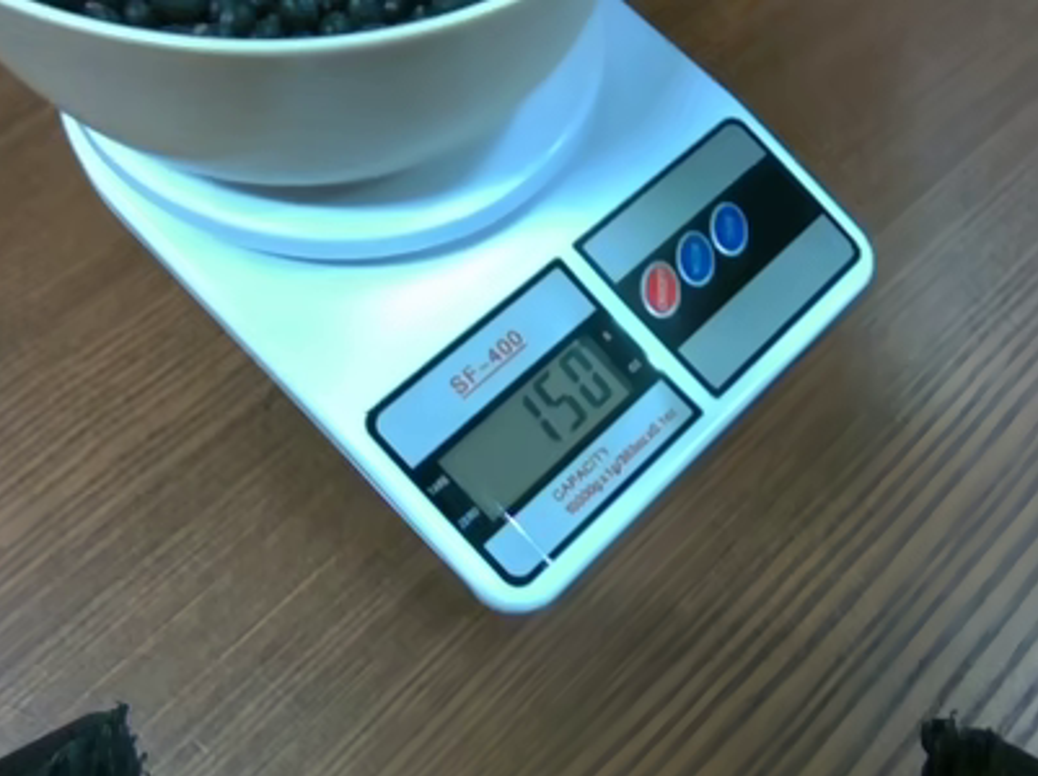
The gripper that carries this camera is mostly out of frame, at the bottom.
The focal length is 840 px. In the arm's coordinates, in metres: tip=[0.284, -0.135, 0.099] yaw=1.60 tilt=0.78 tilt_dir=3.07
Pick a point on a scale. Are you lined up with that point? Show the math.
Scale: pixel (526, 311)
Going straight down, the gripper lands at: (498, 752)
Gap right in the picture ≈ 0.003 m
Gap up in the picture ≈ 0.107 m
Picture right, in the arm's axes = (cos(yaw), sin(yaw)) = (cos(1.60), sin(1.60)) = (-0.029, 1.000)
Picture up, in the arm's axes = (-sin(yaw), cos(yaw)) = (-1.000, -0.029)
Move = gap right × picture right + gap up × picture up = 0.003 × (-0.029, 1.000) + 0.107 × (-1.000, -0.029) = (-0.107, 0.000) m
Target = tip + move = (0.284, -0.135) + (-0.107, 0.000) = (0.177, -0.135) m
Distance to move = √((-0.107)² + 0.000²) = 0.107 m
Lined up (within 0.02 m)? 0.107 ≥ 0.02, so no
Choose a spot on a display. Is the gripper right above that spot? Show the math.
Display: pixel (573, 397)
Going straight down, the gripper lands at: (498, 752)
Gap right in the picture ≈ 0.016 m
Gap up in the picture ≈ 0.086 m
Picture right, in the arm's axes = (cos(yaw), sin(yaw)) = (cos(1.60), sin(1.60)) = (-0.029, 1.000)
Picture up, in the arm's axes = (-sin(yaw), cos(yaw)) = (-1.000, -0.029)
Move = gap right × picture right + gap up × picture up = 0.016 × (-0.029, 1.000) + 0.086 × (-1.000, -0.029) = (-0.086, 0.014) m
Target = tip + move = (0.284, -0.135) + (-0.086, 0.014) = (0.198, -0.121) m
Distance to move = √((-0.086)² + 0.014²) = 0.087 m
Lined up (within 0.02 m)? 0.087 ≥ 0.02, so no
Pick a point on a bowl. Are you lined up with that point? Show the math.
Bowl: pixel (335, 107)
Going straight down, the gripper lands at: (498, 752)
Gap right in the picture ≈ -0.036 m
Gap up in the picture ≈ 0.109 m
Picture right, in the arm's axes = (cos(yaw), sin(yaw)) = (cos(1.60), sin(1.60)) = (-0.029, 1.000)
Picture up, in the arm's axes = (-sin(yaw), cos(yaw)) = (-1.000, -0.029)
Move = gap right × picture right + gap up × picture up = -0.036 × (-0.029, 1.000) + 0.109 × (-1.000, -0.029) = (-0.108, -0.039) m
Target = tip + move = (0.284, -0.135) + (-0.108, -0.039) = (0.176, -0.174) m
Distance to move = √((-0.108)² + (-0.039)²) = 0.115 m
Lined up (within 0.02 m)? 0.115 ≥ 0.02, so no
